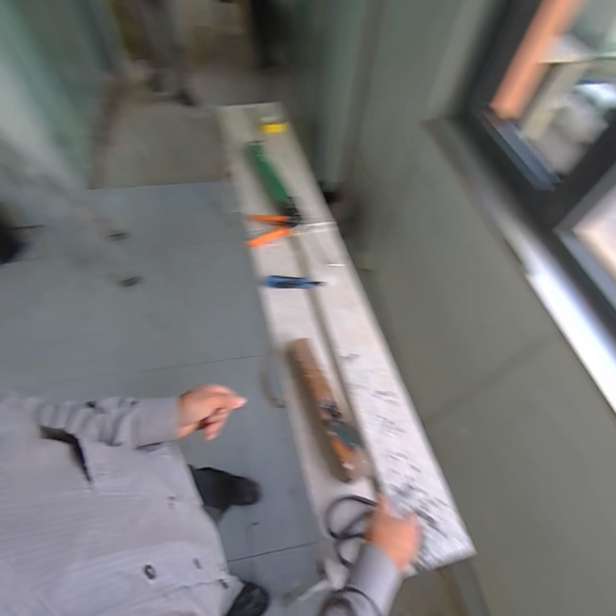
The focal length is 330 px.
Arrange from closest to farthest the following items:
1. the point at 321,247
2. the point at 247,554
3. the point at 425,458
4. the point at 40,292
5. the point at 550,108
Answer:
the point at 425,458 < the point at 321,247 < the point at 247,554 < the point at 550,108 < the point at 40,292

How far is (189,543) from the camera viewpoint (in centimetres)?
32.4

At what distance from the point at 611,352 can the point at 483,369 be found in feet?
1.731

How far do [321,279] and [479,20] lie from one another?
0.847 metres

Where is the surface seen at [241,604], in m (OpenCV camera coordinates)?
(-0.219, 0.984, 1.109)

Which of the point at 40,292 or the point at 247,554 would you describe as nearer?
the point at 247,554

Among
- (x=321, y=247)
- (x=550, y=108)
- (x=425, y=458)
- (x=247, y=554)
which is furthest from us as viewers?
(x=550, y=108)

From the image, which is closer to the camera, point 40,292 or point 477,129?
point 477,129

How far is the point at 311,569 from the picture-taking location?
45.10 inches

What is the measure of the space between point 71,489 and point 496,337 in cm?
187.7

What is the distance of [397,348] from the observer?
196.8cm

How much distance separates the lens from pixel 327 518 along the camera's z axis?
61.4 centimetres

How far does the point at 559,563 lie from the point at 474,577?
12.94 inches

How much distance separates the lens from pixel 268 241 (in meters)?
1.004

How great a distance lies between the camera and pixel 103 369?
66.41 inches

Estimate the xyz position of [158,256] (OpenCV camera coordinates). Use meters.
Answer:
(-0.843, -0.292, 1.881)

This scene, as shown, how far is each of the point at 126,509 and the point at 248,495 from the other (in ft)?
3.685

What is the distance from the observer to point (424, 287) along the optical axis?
72.36 inches

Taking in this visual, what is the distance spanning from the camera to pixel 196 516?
15.45 inches

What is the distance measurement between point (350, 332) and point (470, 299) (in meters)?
1.179

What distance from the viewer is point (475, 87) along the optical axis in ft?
3.567

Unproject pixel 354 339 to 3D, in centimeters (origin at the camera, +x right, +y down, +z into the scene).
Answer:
(11.6, 7.8, 83.2)
